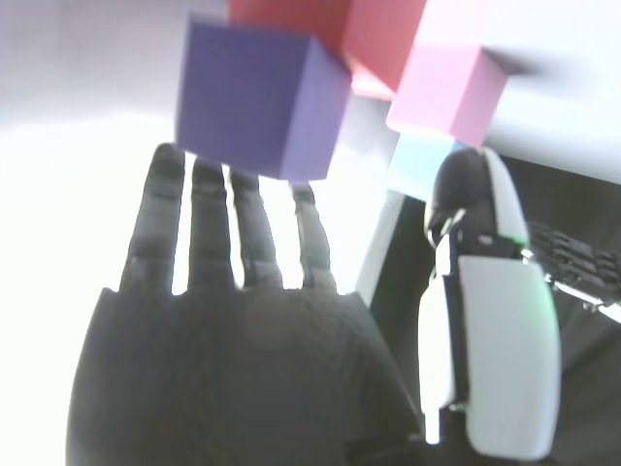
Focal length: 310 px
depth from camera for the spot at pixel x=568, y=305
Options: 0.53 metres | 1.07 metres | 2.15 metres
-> 0.53 metres
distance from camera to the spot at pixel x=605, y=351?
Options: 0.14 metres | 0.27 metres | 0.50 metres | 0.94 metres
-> 0.50 metres
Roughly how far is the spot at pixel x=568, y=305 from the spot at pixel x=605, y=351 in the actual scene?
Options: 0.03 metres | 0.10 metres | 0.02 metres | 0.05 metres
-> 0.10 metres
